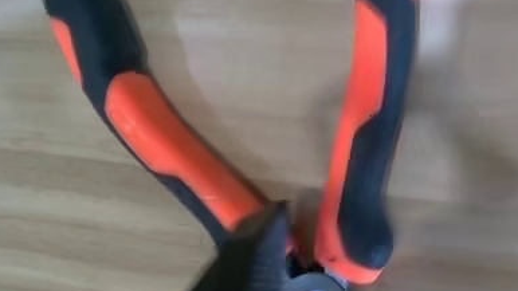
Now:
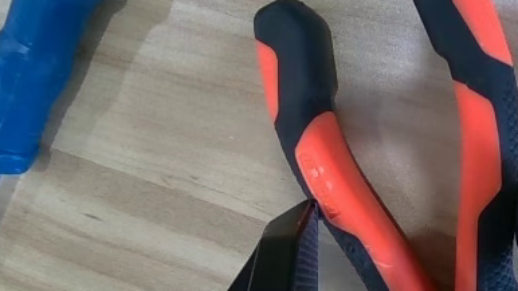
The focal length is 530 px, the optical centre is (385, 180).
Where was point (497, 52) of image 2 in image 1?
moved
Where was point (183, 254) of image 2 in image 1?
[75, 213]
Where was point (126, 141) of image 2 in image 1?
[4, 120]
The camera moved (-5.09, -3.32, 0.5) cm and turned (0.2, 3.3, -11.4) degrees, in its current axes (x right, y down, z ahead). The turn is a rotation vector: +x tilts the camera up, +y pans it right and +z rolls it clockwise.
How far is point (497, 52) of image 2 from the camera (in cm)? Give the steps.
Same point in image 1: it moved, so can't triangulate
Estimated depth ≈ 11.9 cm
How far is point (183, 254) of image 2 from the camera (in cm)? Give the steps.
Same point in image 1: (75, 213)
Lens distortion: small
With the camera's turn undone = (75, 213) rotated by (-0.2, -3.3, 11.4) degrees = (32, 149)
Shift in x = 32 - 183 = -151 px
Pixels from centre = 32 - 385 = -353 px
Depth = (focal length · move right - pixels from centre · move ahead) / shift = (530 · (-5.09) - (-353) · 0.5) / (-151) = (-2697.7 - (-176.5)) / (-151) = -2521.2 / (-151) = 16.7 cm
